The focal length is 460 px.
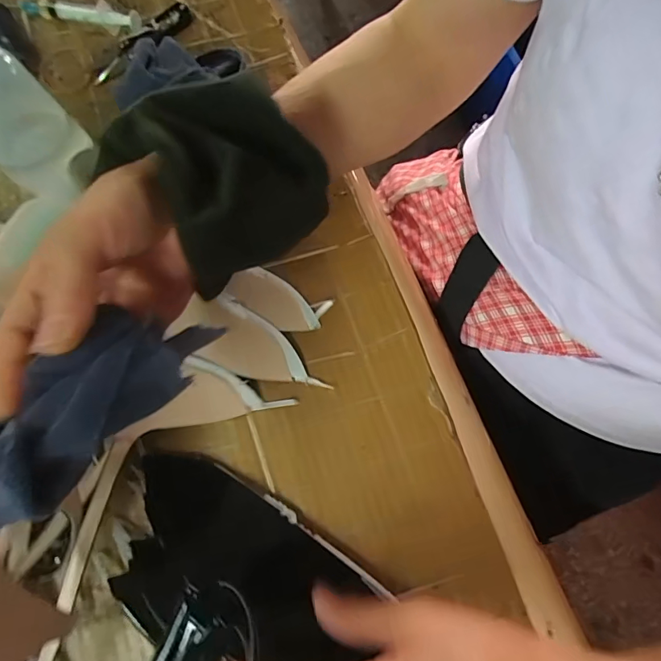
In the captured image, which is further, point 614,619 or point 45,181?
point 614,619

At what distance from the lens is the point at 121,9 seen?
1.357 ft

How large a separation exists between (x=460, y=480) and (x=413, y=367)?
85mm

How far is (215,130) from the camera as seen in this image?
0.773 ft

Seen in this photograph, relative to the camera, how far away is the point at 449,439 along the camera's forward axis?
319mm

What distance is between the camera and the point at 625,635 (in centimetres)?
103.8

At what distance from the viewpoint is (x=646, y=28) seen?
16.4 centimetres

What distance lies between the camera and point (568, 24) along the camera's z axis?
19.5cm

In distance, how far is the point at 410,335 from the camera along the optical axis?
337mm

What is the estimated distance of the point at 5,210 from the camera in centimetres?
36.8

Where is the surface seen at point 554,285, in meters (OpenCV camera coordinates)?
(0.142, -0.029, 0.283)

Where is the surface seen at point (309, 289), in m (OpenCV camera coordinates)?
(-0.016, -0.031, 0.348)

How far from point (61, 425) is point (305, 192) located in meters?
0.16

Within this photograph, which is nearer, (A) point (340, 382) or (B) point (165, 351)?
(B) point (165, 351)

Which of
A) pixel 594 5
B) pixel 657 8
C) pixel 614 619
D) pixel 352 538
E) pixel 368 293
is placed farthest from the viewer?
pixel 614 619

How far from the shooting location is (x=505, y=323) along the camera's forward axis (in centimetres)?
32.5

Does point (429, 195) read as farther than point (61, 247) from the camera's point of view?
Yes

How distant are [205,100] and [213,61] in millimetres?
174

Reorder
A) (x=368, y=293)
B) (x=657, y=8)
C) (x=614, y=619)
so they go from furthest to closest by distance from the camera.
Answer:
1. (x=614, y=619)
2. (x=368, y=293)
3. (x=657, y=8)

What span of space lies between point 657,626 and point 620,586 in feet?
0.38

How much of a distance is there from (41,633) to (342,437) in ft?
0.63

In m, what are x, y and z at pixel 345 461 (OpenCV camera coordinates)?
(0.011, 0.091, 0.319)

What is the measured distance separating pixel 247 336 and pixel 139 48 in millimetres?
232
